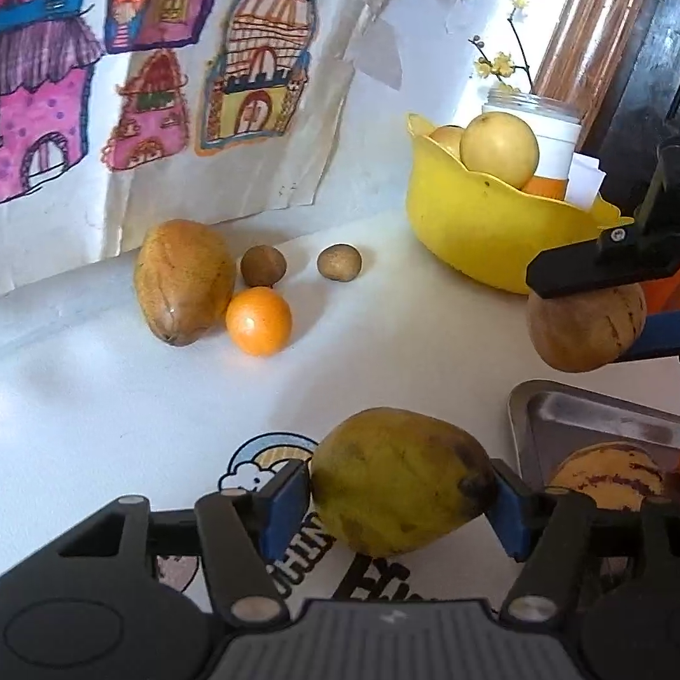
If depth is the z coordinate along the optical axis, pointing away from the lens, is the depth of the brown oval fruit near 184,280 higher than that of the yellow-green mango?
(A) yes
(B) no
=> (A)
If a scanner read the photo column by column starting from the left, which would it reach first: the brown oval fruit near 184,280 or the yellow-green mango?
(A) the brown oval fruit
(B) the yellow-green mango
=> (A)
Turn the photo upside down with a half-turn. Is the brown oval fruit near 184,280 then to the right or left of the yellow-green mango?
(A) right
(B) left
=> (A)
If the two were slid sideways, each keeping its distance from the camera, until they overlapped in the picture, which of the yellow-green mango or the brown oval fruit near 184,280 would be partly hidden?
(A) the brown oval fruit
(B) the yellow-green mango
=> (A)
